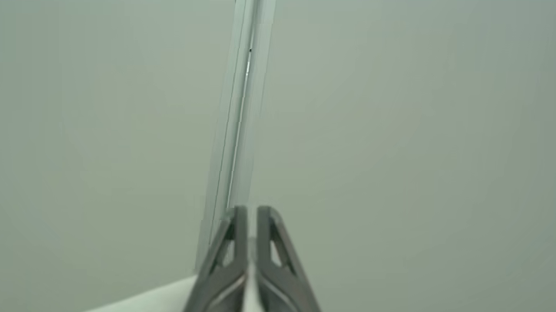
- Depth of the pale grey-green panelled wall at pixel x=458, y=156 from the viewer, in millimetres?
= 639
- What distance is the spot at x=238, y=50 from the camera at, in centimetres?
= 76.1
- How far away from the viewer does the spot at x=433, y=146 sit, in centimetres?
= 64.9
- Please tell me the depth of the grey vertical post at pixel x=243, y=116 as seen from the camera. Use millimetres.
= 715
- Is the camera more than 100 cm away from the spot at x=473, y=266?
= No
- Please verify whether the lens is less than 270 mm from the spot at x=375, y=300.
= No
